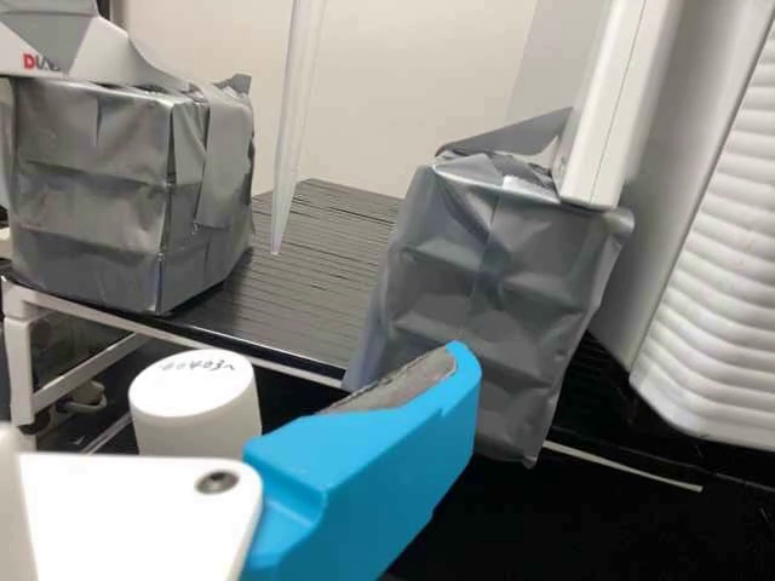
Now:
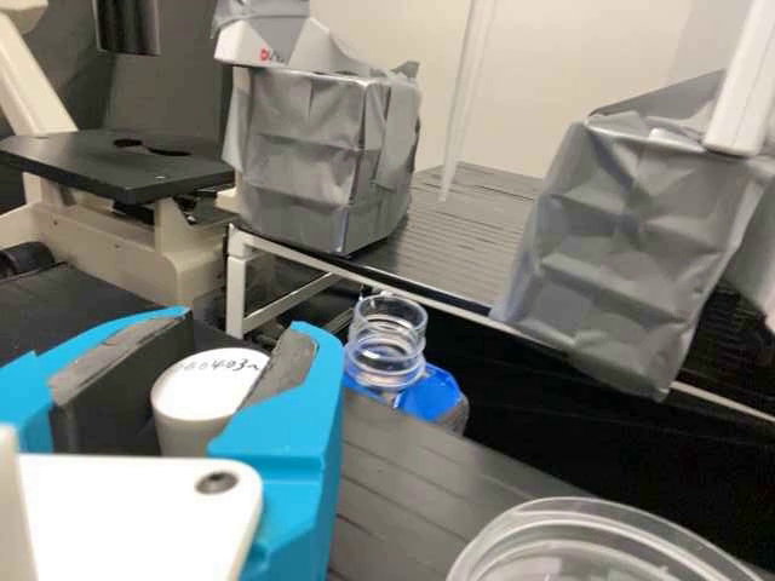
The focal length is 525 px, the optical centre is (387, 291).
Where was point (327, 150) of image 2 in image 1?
[126, 185]
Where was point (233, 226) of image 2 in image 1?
[5, 279]
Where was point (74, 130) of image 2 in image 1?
out of view
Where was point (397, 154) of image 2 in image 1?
[226, 186]
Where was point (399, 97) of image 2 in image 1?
[222, 119]
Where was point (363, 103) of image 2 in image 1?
[170, 127]
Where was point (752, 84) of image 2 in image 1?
[608, 130]
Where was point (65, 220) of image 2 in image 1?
out of view
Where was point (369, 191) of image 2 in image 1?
[190, 234]
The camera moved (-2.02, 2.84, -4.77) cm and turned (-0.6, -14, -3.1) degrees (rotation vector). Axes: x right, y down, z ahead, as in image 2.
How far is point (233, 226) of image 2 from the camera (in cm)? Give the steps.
In image 1: (5, 279)
Lens distortion: too large to triangulate
Estimated depth ≈ 38.6 cm
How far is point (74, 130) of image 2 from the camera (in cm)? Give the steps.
In image 1: out of view, so can't triangulate
Estimated depth ≈ 49.9 cm
